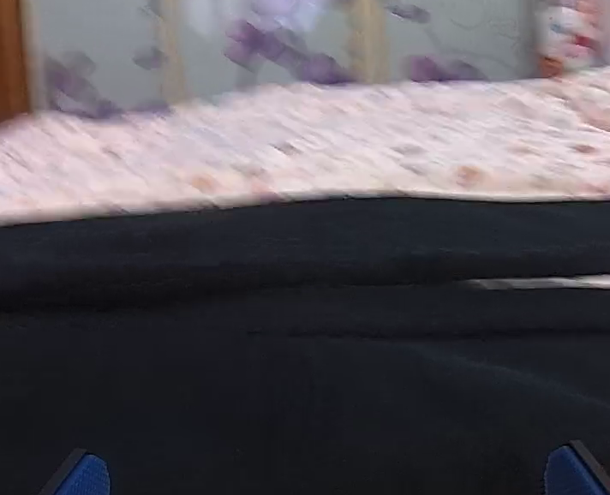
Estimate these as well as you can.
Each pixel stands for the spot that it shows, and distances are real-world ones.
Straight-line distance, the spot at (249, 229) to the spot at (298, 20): 1964 millimeters.
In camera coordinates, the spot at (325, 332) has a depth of 279 millimeters.
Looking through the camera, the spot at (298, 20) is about 2106 millimeters away.
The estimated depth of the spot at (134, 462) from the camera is 186 millimeters.
